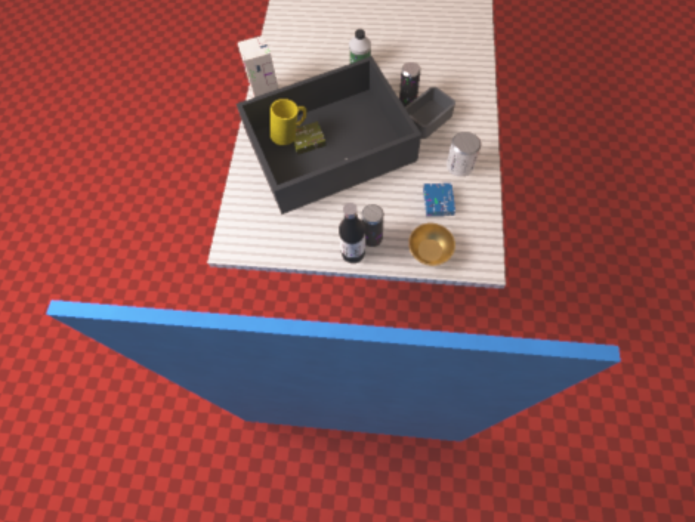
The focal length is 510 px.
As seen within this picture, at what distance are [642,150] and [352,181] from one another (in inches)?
63.97

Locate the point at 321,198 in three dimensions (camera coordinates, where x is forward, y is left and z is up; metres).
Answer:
(1.356, 0.068, 0.165)

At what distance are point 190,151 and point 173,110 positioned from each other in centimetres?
27.1

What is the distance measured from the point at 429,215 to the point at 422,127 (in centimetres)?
25.3

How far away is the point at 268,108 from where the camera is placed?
4.571 feet

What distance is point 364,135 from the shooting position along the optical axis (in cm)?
143.2

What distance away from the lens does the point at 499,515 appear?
5.677 ft

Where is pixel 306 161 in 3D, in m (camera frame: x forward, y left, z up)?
(1.403, 0.112, 0.274)

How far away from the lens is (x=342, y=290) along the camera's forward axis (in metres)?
2.054

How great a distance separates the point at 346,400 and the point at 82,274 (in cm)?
146.6

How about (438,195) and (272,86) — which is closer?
(438,195)

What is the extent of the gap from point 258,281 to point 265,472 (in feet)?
2.289

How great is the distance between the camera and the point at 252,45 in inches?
52.16

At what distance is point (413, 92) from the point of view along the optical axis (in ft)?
4.618

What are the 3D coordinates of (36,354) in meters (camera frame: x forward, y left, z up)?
(2.002, 1.187, -0.353)

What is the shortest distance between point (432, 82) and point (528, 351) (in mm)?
1062

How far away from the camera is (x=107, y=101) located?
2.487 metres

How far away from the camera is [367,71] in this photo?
142.5cm

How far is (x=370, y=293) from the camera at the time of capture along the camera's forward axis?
204.5cm
